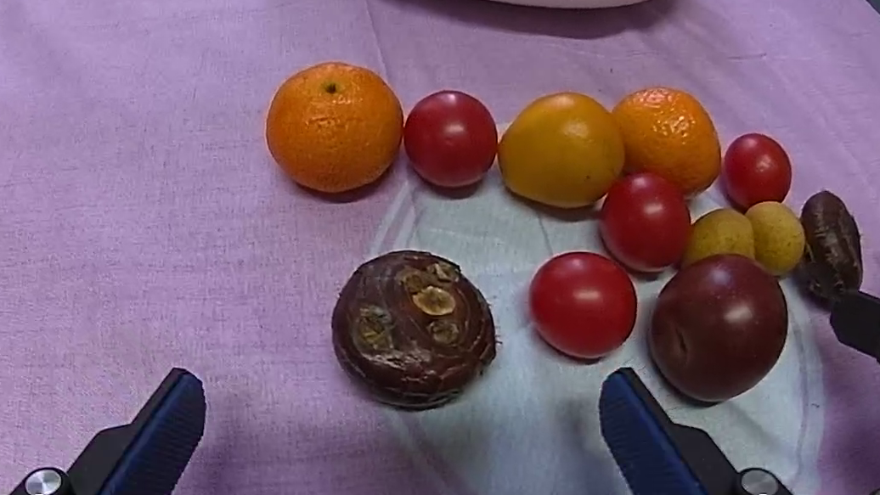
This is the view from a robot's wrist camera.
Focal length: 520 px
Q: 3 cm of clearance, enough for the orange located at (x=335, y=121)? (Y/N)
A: N.
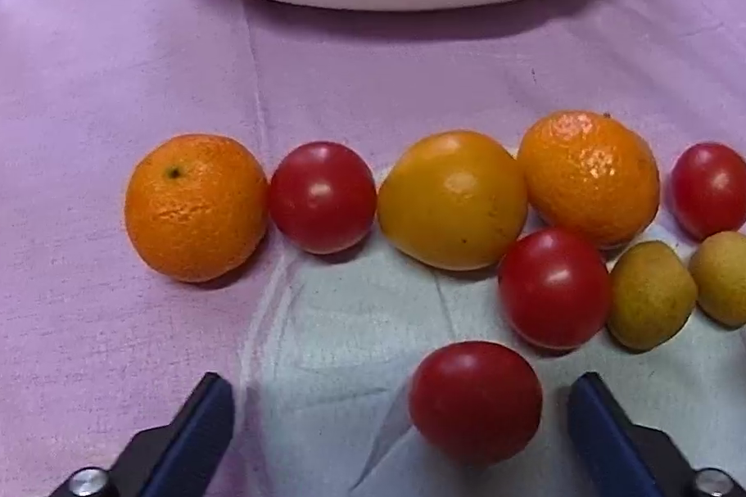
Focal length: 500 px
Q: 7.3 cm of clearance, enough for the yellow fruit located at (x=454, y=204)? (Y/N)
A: Y.
